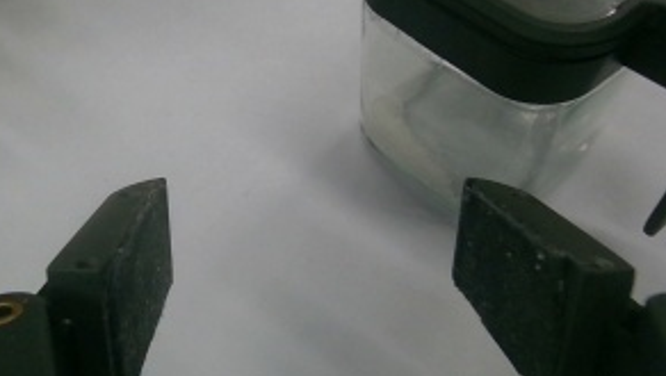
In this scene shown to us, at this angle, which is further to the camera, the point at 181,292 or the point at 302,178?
the point at 302,178

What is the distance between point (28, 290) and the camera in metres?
0.175

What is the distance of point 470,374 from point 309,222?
0.074 m

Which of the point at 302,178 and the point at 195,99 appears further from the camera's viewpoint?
the point at 195,99

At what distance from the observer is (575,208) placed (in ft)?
0.606

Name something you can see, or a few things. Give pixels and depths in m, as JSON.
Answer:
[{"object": "jar", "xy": [498, 62], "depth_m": 0.125}]

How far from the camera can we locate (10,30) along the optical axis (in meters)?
0.258

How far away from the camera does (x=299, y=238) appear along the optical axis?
184 mm

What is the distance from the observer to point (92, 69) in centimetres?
23.7

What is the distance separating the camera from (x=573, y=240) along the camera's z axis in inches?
3.12

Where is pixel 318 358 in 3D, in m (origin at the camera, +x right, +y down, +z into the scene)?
(-0.005, 0.055, 0.160)

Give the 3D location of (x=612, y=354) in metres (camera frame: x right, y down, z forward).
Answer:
(0.039, 0.023, 0.074)

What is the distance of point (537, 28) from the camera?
4.65 inches

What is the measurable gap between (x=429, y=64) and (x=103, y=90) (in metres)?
0.159

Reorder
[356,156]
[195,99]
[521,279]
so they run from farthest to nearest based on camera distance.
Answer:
[195,99] → [356,156] → [521,279]

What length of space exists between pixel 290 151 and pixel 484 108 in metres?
0.084

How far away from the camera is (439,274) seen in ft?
0.571

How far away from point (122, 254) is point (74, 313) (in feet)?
0.034
